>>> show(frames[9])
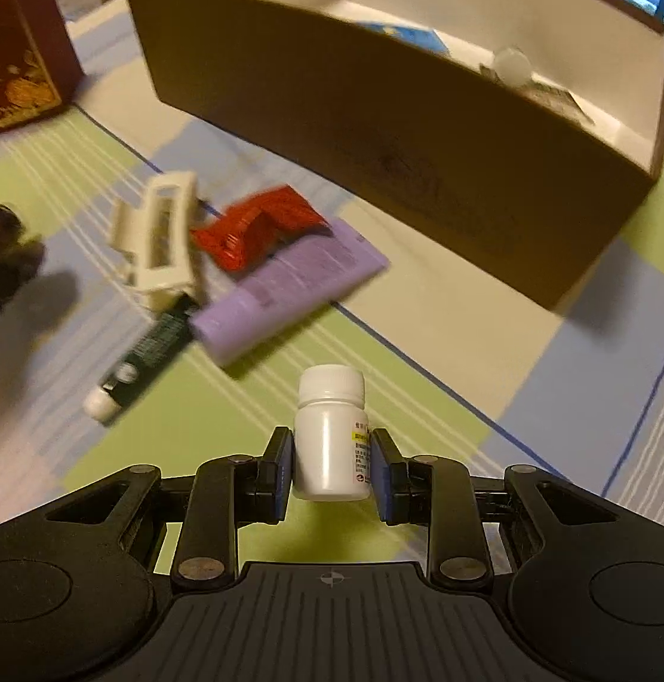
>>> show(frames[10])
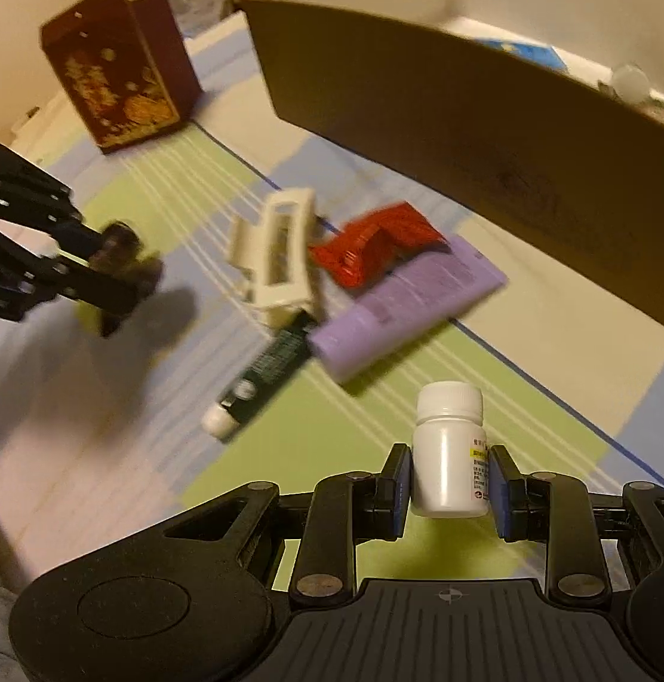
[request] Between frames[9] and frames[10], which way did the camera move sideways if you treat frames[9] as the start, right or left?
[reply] left
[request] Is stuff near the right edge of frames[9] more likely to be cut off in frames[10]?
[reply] yes
